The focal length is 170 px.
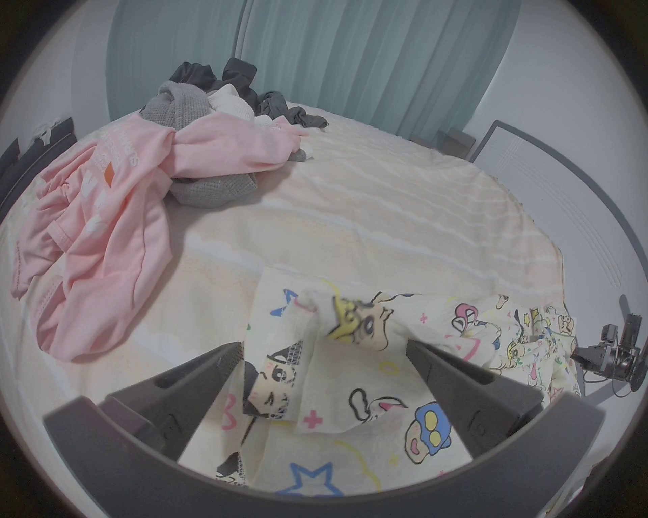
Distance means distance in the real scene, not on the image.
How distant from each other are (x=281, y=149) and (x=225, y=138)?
2.74 inches

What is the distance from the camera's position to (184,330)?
3.30 inches

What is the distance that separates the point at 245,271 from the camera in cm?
11.8

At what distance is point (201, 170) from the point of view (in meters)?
0.110

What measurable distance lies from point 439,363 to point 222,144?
0.672 feet

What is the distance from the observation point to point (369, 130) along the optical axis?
2.246 ft

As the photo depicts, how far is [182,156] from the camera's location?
0.098 metres

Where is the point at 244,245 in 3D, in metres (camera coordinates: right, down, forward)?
(-0.062, -0.010, 0.130)

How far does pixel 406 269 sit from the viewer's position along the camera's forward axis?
16.2 cm

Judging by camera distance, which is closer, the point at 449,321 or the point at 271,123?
the point at 449,321

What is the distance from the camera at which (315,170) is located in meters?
0.237

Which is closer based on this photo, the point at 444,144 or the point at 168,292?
the point at 168,292

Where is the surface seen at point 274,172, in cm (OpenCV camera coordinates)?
(-6.1, -10.9, 20.3)

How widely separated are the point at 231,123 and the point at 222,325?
0.551 feet

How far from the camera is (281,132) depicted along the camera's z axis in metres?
0.189

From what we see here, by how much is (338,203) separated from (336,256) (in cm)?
8.1

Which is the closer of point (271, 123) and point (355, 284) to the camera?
point (355, 284)

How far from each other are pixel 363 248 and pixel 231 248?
0.380 feet

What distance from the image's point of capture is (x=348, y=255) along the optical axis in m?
0.153

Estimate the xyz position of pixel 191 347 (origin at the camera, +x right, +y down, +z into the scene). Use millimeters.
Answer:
(-76, 52, 80)

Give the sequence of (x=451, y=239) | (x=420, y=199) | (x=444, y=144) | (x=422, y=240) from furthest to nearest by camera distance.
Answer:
(x=444, y=144), (x=420, y=199), (x=451, y=239), (x=422, y=240)

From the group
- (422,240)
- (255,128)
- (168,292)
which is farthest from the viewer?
(422,240)

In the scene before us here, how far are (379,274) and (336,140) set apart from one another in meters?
0.394
